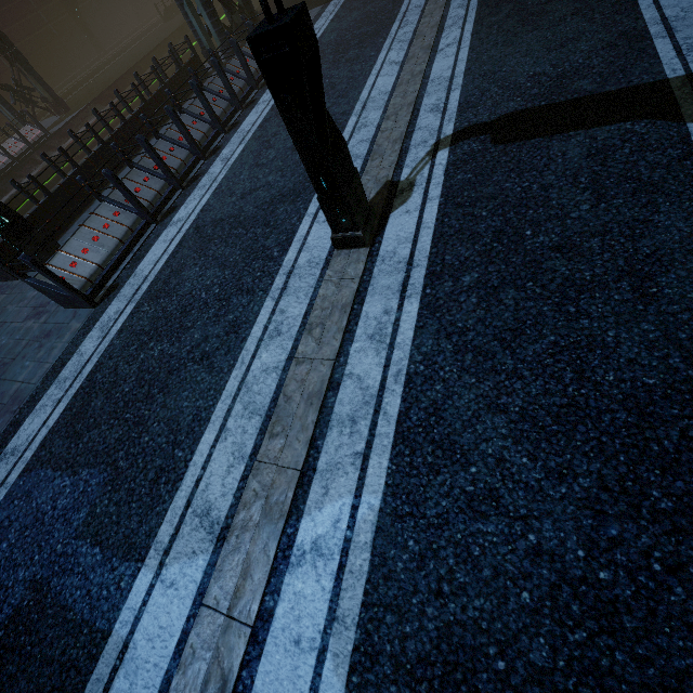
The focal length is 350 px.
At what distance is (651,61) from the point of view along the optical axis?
5039mm

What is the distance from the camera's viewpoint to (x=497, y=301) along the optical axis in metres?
3.71

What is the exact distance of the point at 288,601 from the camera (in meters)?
2.84

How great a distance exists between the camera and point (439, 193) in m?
5.01

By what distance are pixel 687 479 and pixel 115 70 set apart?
3367cm

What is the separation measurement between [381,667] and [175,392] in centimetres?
369

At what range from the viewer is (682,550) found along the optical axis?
224 cm

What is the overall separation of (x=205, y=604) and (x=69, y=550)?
1.94 m

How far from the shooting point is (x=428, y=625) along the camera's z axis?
2.45 m

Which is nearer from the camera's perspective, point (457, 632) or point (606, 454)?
point (457, 632)

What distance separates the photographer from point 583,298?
3.40 meters

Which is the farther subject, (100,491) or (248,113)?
(248,113)

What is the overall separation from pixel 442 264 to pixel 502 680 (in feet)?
12.3

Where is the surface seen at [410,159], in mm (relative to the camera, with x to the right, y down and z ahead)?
(1071, -3106, 5762)

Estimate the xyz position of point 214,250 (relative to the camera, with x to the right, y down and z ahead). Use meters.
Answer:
(-2.36, -1.72, 6.23)

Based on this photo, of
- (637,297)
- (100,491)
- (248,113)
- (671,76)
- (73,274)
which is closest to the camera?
(637,297)

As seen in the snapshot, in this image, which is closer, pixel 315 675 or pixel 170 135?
pixel 315 675

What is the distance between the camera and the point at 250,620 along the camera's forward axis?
9.25 feet

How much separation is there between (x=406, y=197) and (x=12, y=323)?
849 cm

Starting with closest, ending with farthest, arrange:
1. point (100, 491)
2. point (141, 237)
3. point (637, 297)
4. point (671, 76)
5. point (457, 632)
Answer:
point (457, 632) < point (637, 297) < point (100, 491) < point (671, 76) < point (141, 237)

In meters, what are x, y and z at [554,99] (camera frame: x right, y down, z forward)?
(3.20, -3.79, 5.31)

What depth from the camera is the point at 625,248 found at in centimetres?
354

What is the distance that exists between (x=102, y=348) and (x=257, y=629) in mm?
4966
